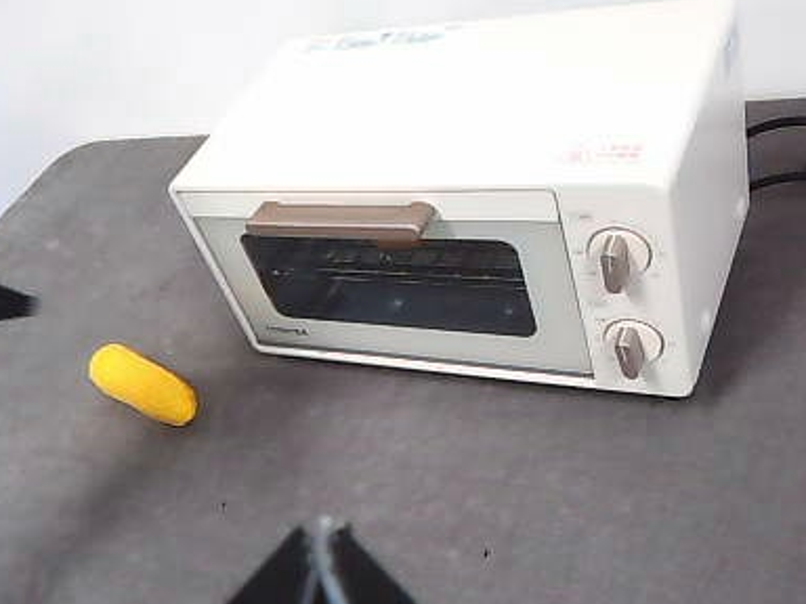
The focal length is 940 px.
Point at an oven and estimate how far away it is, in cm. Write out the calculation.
Location: (479, 99)
Edge pixels: (196, 243), (748, 193)
Size in the image = sqrt((748 - 196)^2 + (243 - 193)^2) = 554 px
True size ≈ 41.2 cm
Distance from the camera = focal length * true size / size in the image = 940 * 41.2 / 554 = 69.9 cm
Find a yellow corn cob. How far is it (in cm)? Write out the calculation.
Location: (145, 384)
Edge pixels: (132, 408), (157, 361)
Size in the image = sqrt((157 - 132)^2 + (408 - 361)^2) = 53 px
True size ≈ 4.5 cm
Distance from the camera = focal length * true size / size in the image = 940 * 4.5 / 53 = 79.8 cm
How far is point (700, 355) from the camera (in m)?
0.639
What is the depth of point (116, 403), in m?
0.860
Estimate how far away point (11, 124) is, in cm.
131.1
